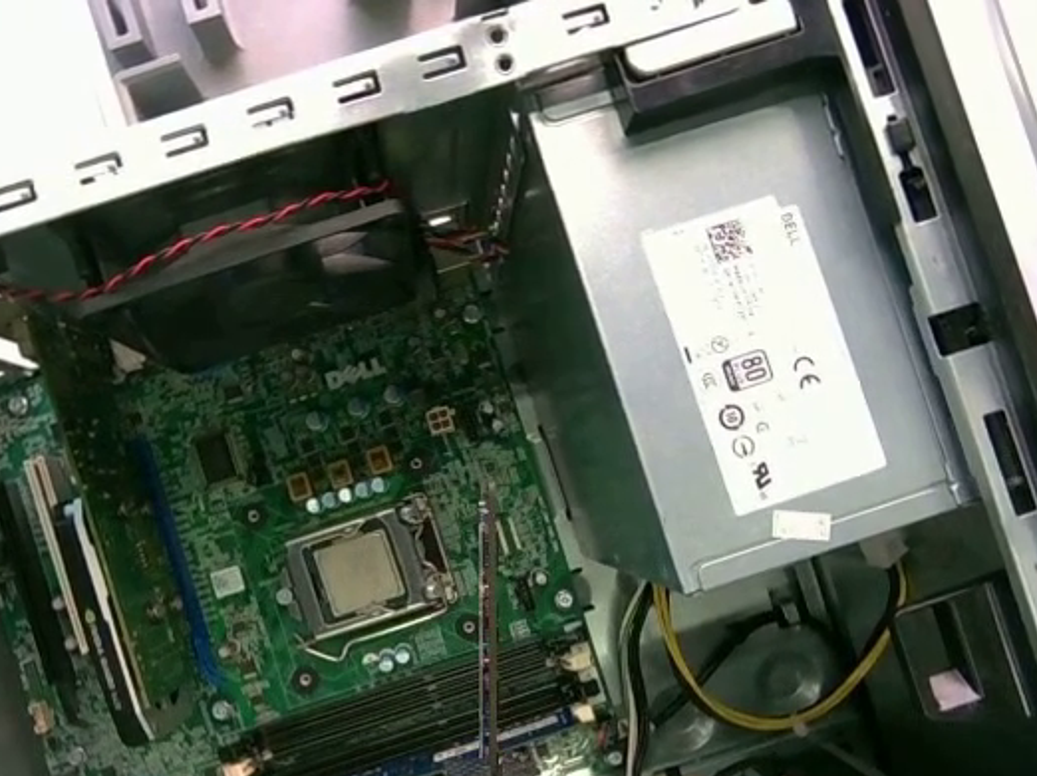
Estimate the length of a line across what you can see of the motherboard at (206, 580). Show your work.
Real size ≈ 24.3 cm
Endpoints: (11, 643), (539, 475)
Apparent size = sqrt((539 - 11)^2 + (643 - 475)^2) = 554 px
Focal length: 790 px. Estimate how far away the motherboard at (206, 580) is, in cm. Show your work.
Depth = focal length * real size / apparent size = 790 * 24.3 / 554 = 34.7 cm
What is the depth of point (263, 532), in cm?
34.5
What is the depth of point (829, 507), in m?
0.205
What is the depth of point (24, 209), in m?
0.191
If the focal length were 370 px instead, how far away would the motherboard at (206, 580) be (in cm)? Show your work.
Depth = focal length * real size / apparent size = 370 * 24.3 / 554 = 16.2 cm
